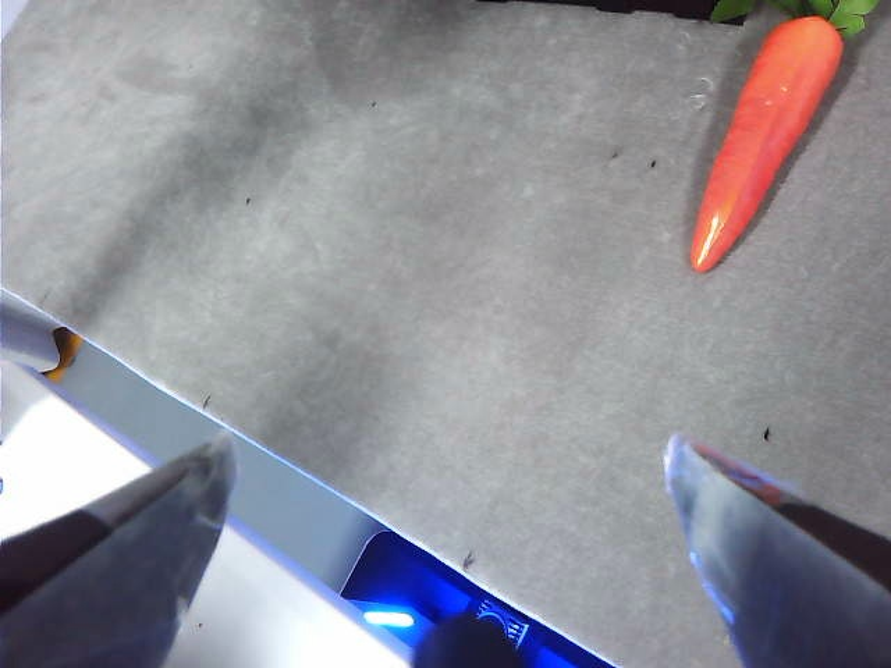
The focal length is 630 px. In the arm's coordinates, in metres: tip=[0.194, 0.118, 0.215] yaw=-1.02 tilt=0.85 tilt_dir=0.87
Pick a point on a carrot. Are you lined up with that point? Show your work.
Carrot: pixel (797, 63)
Going straight down, the gripper lands at: (593, 546)
Offset right in the image ≈ 0.126 m
Offset up in the image ≈ 0.222 m
Image right, in the arm's axes = (cos(yaw), sin(yaw)) = (cos(-1.02), sin(-1.02)) = (0.523, -0.852)
Image up, in the arm's axes = (-sin(yaw), cos(yaw)) = (0.852, 0.523)
Move = offset right × image right + offset up × image up = 0.126 × (0.523, -0.852) + 0.222 × (0.852, 0.523) = (0.255, 0.009) m
Target = tip + move = (0.194, 0.118) + (0.255, 0.009) = (0.449, 0.127) m
Distance to move = √(0.255² + 0.009²) = 0.255 m
Lined up (within 0.02 m)? 0.255 ≥ 0.02, so no
